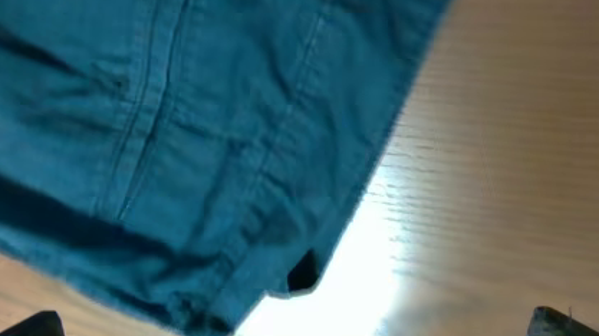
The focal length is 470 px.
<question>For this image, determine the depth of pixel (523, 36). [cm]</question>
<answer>Estimated at 20 cm.</answer>
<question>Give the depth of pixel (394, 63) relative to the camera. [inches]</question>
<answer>It's 8 in away.</answer>
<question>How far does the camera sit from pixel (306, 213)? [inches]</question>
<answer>The depth is 9 in.</answer>
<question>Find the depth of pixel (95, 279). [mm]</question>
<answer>254 mm from the camera.</answer>
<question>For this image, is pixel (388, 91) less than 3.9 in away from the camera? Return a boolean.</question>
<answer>False</answer>
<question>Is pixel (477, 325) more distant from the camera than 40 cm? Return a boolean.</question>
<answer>False</answer>
